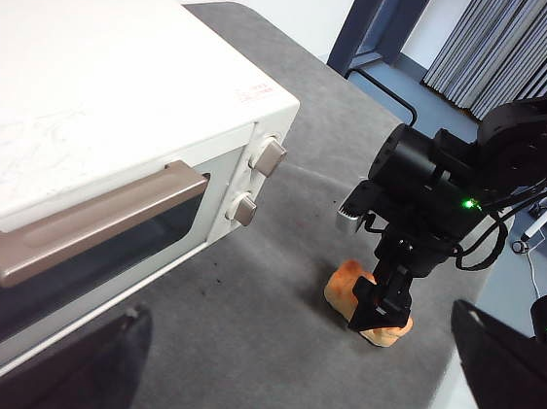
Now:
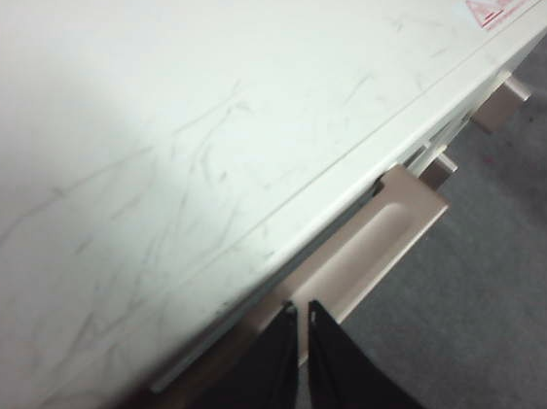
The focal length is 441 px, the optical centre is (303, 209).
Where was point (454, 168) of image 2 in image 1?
[253, 206]
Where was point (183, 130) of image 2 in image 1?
[43, 117]
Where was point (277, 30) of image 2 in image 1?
[112, 84]
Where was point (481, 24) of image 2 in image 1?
[241, 101]
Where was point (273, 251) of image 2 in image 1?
[85, 173]
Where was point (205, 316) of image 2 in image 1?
[40, 193]
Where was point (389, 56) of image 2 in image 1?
[180, 105]
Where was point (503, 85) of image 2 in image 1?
[270, 144]
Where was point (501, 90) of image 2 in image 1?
[270, 147]
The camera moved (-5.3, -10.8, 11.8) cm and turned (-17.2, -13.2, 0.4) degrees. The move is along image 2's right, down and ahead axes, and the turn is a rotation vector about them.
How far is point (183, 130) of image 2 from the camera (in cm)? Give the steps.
Match in image 1: (43, 117)
Lens distortion: small
With the camera's turn undone = (43, 117) rotated by (17.2, 13.2, -0.4) degrees = (145, -15)
Parallax in y = -15 − 130 = -145 px
Pixels from centre = -15 − 209 = -224 px
Depth = (focal length × move down − pixels from centre × move ahead) / parallax = (441 × (-10.8) − (-224) × 11.8) / (-145) = (-4762.8 − (-2643.2)) / (-145) = -2119.6 / (-145) = 14.6 cm
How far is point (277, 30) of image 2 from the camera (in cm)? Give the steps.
Match in image 1: (112, 84)
Lens distortion: small
With the camera's turn undone = (112, 84) rotated by (17.2, 13.2, -0.4) degrees = (205, -60)
Parallax in y = -60 − 30 = -90 px
Pixels from centre = -60 − 209 = -269 px
Depth = (focal length × move down − pixels from centre × move ahead) / parallax = (441 × (-10.8) − (-269) × 11.8) / (-90) = (-4762.8 − (-3174.2)) / (-90) = -1588.6 / (-90) = 17.7 cm
